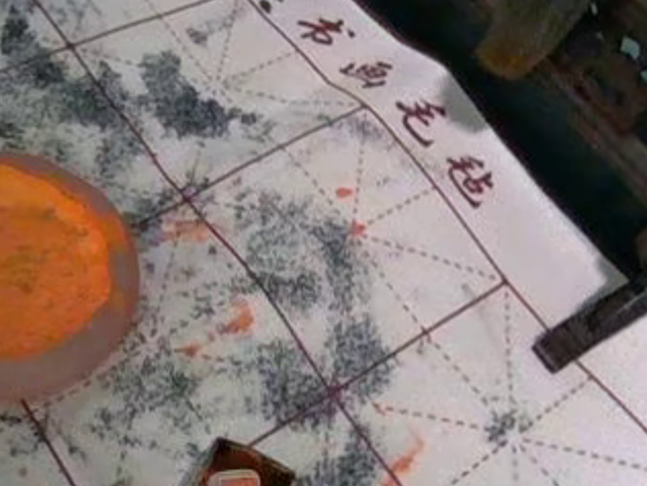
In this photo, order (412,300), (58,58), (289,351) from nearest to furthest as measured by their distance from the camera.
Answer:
(289,351) < (412,300) < (58,58)

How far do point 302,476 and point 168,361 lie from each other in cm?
6.2

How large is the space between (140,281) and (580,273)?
0.190 meters

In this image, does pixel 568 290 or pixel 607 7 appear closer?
pixel 607 7

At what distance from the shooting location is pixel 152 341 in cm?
29.2

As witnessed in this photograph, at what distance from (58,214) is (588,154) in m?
0.251

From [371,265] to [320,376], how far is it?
55 millimetres

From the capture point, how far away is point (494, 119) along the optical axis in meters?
0.402

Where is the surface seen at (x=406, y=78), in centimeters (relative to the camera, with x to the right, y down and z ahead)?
(3.8, -7.8, 39.5)

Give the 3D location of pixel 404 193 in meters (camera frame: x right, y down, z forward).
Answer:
(0.034, -0.021, 0.358)

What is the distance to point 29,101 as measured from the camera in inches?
13.35

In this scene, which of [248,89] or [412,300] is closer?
[412,300]

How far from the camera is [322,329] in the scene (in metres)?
0.314

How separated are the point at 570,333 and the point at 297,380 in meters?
0.107

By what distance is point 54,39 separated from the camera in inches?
14.21

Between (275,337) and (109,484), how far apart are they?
83mm

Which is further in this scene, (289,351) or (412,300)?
(412,300)

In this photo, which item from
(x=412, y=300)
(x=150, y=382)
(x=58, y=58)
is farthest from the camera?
(x=58, y=58)

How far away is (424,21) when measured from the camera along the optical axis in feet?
1.416

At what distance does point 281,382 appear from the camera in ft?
0.979

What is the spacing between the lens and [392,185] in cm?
35.8

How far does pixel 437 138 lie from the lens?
1.245 ft

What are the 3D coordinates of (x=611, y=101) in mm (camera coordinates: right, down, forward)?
(109, -54, 331)
